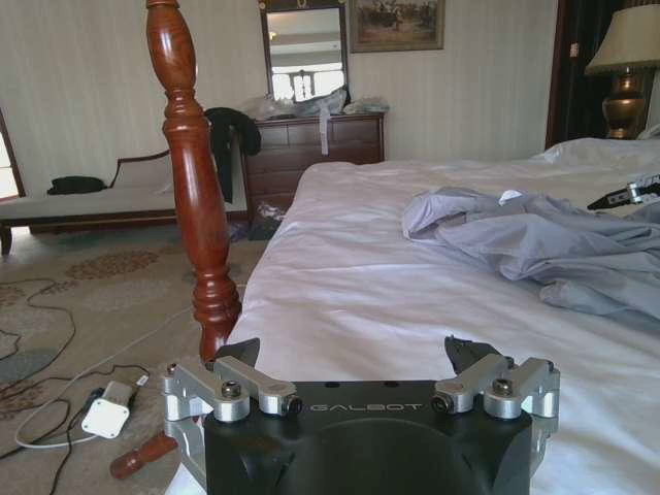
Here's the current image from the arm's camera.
hey which is further back, pixel (253, 239) or pixel (419, 129)
Answer: Pixel (419, 129)
Of pixel (458, 183) and pixel (411, 137), which lies nearer to the camera?
Answer: Pixel (458, 183)
Does pixel (331, 212) lie farther from the camera than pixel (262, 177)? Reply YES or NO.
Answer: NO
From the camera's point of view, is pixel (137, 179) more than 7 metres away? Reply YES or NO.
Answer: NO
